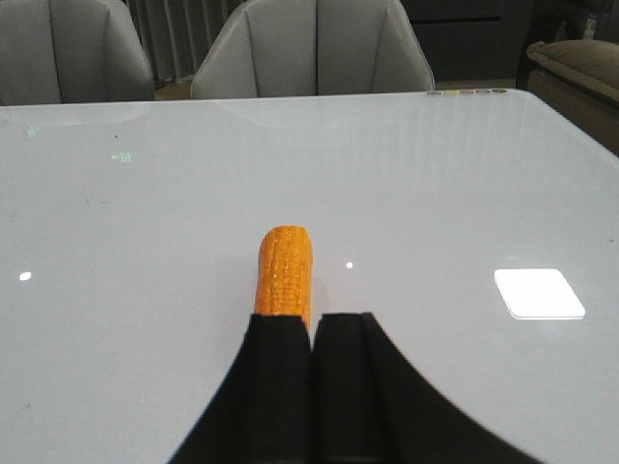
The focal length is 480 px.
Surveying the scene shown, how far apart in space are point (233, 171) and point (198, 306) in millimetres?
256

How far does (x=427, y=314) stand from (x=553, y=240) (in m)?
0.165

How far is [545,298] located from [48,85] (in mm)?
1176

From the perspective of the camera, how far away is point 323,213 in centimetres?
50.6

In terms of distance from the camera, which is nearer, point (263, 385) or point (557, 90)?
point (263, 385)

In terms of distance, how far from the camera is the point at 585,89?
4.198 feet

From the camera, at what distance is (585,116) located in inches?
50.17

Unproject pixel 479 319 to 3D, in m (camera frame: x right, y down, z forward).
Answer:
(0.126, 0.065, 0.363)

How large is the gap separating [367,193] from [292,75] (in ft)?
1.842

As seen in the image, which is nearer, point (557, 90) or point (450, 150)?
point (450, 150)

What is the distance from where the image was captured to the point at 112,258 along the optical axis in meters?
0.449

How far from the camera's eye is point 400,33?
90.7 cm

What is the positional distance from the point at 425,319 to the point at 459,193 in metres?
0.215

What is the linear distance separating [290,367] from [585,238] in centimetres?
43.9

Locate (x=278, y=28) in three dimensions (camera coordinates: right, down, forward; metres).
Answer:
(-0.063, -0.420, 0.991)

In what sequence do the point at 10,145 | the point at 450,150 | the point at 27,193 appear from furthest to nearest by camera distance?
the point at 10,145 > the point at 450,150 > the point at 27,193

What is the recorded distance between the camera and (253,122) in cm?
76.4

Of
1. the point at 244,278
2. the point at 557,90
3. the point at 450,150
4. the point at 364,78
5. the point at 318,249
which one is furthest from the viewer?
the point at 557,90

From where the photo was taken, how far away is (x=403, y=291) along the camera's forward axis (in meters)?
0.394

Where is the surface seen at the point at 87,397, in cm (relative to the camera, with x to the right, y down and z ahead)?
(-14.2, 10.6, 31.4)

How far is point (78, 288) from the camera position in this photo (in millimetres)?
410

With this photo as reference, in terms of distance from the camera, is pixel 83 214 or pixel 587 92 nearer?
pixel 83 214

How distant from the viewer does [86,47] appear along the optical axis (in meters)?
1.102
